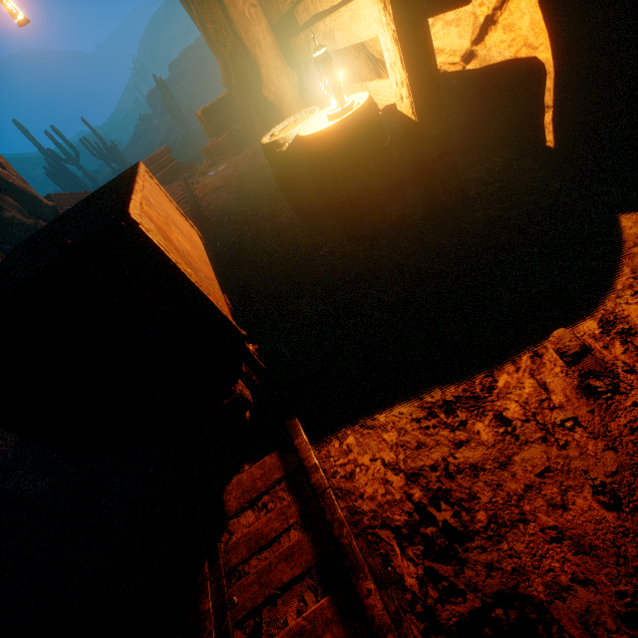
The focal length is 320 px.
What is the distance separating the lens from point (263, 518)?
5.54ft

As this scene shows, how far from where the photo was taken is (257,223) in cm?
418

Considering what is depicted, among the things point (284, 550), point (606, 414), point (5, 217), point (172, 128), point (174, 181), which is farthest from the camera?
point (172, 128)

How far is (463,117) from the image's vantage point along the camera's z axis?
3.00m

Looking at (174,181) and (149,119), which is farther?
(149,119)

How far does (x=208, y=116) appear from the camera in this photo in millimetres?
7320

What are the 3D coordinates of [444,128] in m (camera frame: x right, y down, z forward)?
(0.88, -1.34, 2.24)

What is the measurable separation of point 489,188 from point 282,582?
10.4 feet

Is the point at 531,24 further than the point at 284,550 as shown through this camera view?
Yes

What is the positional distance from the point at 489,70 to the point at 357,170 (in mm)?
1387

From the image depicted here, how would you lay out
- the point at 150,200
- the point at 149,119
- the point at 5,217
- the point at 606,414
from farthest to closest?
1. the point at 149,119
2. the point at 5,217
3. the point at 150,200
4. the point at 606,414

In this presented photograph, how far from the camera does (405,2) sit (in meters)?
1.79

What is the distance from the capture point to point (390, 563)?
130cm

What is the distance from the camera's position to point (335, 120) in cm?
239

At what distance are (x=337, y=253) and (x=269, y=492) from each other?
2.17 metres

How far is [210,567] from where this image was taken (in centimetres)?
161

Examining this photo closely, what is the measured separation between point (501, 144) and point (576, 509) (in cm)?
298

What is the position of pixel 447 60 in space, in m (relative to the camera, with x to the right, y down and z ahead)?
(1.08, -2.19, 2.70)

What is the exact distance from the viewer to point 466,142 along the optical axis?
3145mm

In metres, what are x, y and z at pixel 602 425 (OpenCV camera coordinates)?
(1.14, 0.43, 1.28)

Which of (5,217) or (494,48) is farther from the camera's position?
(5,217)

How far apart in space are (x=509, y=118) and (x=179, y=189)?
24.5ft

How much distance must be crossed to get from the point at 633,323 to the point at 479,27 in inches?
92.7
